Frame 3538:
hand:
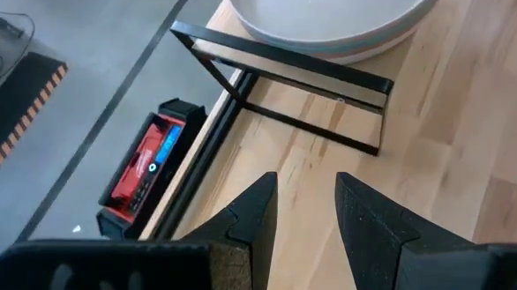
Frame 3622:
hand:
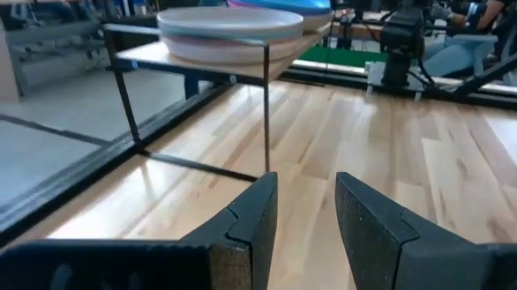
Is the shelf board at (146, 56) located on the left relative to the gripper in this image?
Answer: yes
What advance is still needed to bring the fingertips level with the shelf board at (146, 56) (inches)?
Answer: 10.2
